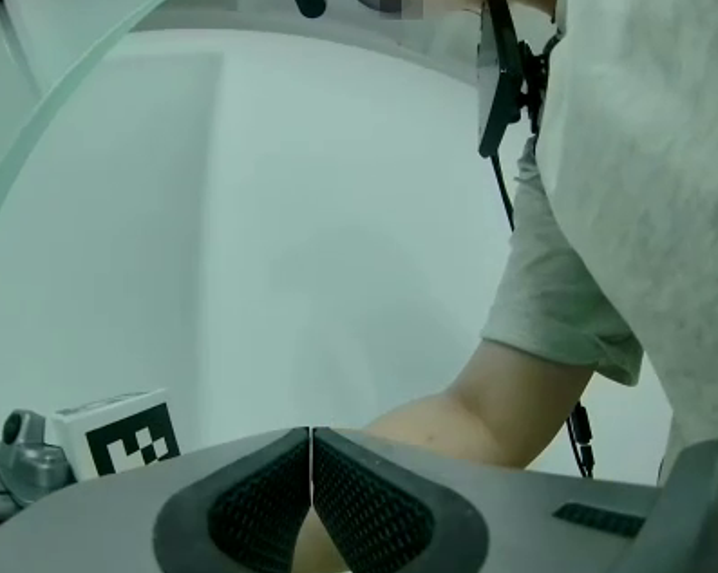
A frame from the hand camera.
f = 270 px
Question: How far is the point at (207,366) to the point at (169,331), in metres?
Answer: 0.081

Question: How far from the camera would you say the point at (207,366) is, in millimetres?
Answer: 349

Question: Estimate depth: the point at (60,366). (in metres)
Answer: 0.262

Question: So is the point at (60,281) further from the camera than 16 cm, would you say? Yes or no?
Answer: yes

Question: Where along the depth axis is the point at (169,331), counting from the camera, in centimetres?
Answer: 34.5

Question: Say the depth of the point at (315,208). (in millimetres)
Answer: 510

